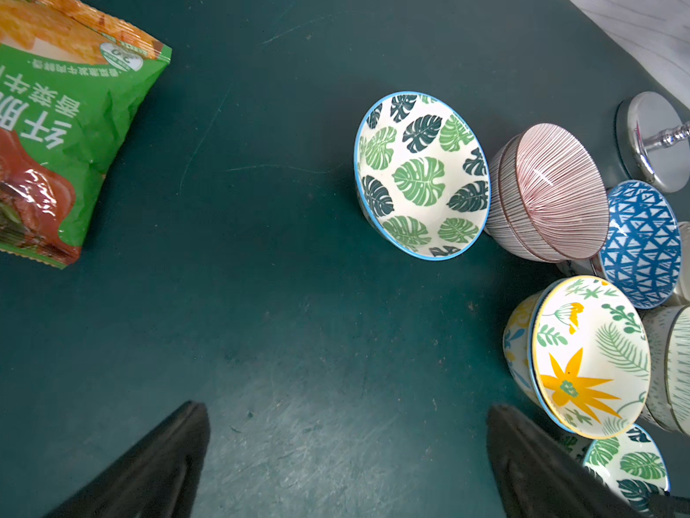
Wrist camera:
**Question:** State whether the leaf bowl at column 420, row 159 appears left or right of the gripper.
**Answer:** Right.

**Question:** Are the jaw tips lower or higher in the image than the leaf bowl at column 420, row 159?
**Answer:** Lower.

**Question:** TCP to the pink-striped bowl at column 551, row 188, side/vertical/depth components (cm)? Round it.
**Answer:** 20 cm right, 1 cm up and 23 cm forward.

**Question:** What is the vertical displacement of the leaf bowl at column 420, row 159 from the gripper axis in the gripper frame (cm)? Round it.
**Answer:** 4 cm up.

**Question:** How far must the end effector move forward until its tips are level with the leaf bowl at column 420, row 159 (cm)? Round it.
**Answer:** 21 cm.

